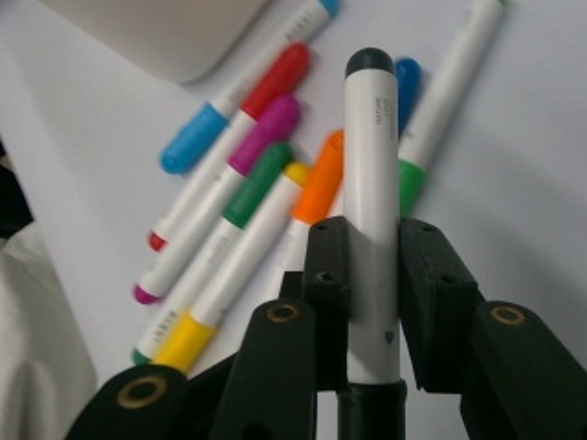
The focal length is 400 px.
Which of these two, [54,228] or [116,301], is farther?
[54,228]

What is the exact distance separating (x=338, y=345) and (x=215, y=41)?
0.700 feet

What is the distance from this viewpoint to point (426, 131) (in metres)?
0.166

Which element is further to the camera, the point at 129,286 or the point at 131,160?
the point at 131,160

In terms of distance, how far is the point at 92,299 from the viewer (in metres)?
0.259

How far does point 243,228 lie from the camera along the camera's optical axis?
20.2 cm

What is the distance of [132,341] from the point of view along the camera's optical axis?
232 mm

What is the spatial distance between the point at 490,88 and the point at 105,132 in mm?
256

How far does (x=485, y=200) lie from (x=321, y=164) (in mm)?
73

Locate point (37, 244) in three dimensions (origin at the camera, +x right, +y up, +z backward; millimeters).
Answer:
(-267, -26, -444)

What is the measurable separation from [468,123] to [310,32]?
10.4cm

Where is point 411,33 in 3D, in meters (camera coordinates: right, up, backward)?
(0.059, 0.092, -0.192)

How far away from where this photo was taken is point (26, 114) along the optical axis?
1.186ft

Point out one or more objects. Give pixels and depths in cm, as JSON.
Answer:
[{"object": "black-capped marker", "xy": [369, 209], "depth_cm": 9.0}]

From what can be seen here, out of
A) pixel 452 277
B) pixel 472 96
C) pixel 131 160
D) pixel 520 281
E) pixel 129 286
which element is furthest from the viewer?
pixel 131 160

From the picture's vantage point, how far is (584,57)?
0.149 m

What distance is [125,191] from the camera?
0.270 metres

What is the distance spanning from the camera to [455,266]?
0.074 meters
